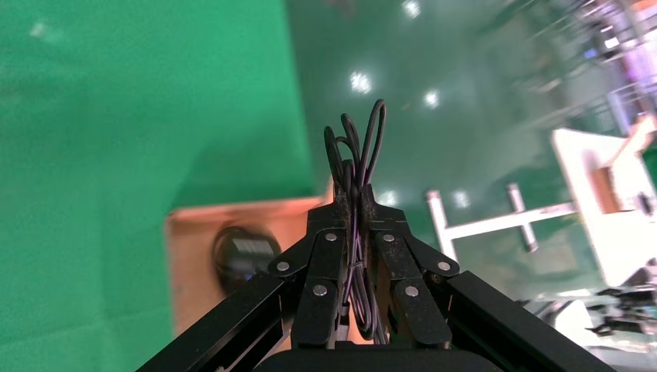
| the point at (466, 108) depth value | 2.10 m. |
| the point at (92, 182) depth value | 0.33 m. |
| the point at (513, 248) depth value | 1.97 m. |
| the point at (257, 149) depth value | 0.46 m. |
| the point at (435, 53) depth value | 2.06 m. |
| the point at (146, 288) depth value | 0.33 m. |
